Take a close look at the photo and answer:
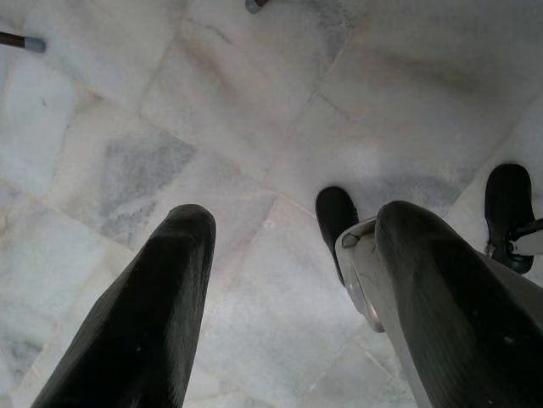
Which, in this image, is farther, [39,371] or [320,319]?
[39,371]

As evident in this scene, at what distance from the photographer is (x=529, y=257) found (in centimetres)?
56.2

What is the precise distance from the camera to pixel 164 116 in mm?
660

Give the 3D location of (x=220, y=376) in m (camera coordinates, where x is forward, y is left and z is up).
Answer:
(0.706, 0.110, -0.357)

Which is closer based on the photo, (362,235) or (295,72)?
(362,235)

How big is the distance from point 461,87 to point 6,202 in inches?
36.25

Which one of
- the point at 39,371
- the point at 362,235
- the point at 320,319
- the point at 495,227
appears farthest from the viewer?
the point at 39,371

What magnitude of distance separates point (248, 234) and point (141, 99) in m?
0.330

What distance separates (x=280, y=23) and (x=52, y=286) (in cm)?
71.0

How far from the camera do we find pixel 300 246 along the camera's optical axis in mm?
658

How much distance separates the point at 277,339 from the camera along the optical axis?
0.683 m

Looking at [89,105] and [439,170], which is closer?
[439,170]

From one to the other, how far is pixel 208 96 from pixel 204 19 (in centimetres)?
14.2

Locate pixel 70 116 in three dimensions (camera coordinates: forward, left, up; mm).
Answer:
(682, 403, 171)

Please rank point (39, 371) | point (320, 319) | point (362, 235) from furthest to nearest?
1. point (39, 371)
2. point (320, 319)
3. point (362, 235)

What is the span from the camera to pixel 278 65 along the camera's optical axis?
63.0 cm

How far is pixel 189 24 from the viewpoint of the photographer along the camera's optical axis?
64.1 cm

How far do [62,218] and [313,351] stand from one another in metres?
0.579

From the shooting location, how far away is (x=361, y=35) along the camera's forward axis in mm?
609

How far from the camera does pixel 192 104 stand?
65.1 cm

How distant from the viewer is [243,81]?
63.9cm

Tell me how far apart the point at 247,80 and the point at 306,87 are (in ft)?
0.363

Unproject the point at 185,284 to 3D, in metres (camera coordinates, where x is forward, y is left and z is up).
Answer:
(0.067, 0.017, -0.016)
